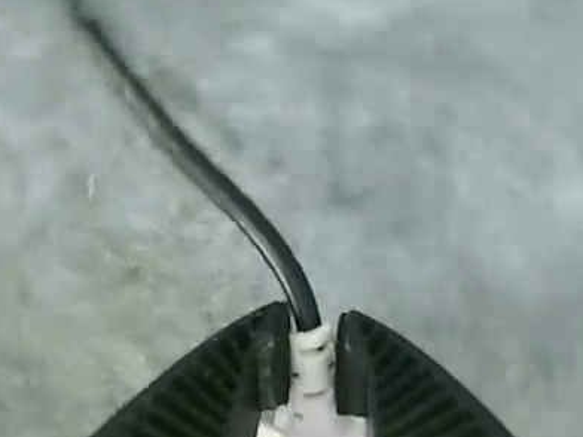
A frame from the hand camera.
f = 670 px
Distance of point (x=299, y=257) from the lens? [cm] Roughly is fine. 14 centimetres
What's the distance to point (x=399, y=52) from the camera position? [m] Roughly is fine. 0.12 metres
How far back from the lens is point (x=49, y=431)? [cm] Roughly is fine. 18 centimetres
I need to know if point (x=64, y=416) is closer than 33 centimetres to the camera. yes
